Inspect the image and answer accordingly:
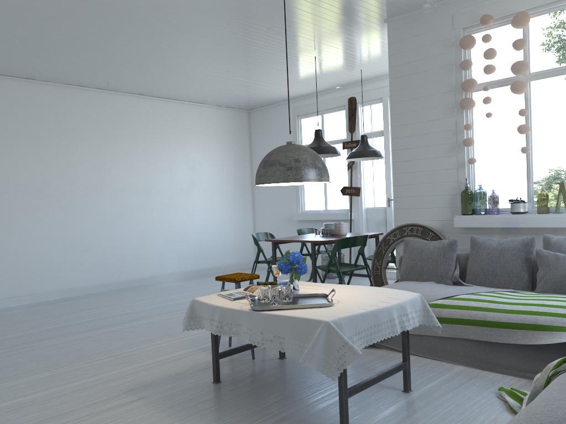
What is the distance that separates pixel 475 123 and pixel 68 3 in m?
4.61

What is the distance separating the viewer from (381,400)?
3503 millimetres

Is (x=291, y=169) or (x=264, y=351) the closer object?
(x=291, y=169)

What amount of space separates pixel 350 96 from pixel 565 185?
5.28m

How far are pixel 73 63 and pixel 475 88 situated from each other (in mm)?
5631

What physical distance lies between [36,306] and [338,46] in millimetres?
6120

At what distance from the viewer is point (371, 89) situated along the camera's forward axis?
29.9 feet

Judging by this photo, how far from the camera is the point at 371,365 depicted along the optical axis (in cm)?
426

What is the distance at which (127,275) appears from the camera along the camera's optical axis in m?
9.26

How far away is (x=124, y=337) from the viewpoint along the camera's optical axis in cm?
560

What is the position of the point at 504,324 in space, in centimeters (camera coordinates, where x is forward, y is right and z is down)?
(391, 177, 83)

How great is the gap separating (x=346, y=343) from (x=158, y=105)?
7.98 m

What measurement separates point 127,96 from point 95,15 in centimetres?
382

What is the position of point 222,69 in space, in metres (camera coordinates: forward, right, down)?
(7.99, -0.99, -2.47)

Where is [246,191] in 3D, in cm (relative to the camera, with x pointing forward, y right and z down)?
(1140, -86, -68)

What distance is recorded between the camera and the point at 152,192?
9.66 m

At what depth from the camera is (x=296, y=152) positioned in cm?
361

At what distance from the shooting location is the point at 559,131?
4913 millimetres

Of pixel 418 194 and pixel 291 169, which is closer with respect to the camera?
pixel 291 169

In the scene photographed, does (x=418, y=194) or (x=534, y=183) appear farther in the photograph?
(x=418, y=194)

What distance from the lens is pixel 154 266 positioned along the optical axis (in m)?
9.66

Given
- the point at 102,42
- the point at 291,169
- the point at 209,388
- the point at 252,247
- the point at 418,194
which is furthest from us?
the point at 252,247

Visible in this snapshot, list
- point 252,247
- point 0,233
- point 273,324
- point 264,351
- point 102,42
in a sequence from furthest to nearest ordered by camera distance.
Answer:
1. point 252,247
2. point 0,233
3. point 102,42
4. point 264,351
5. point 273,324
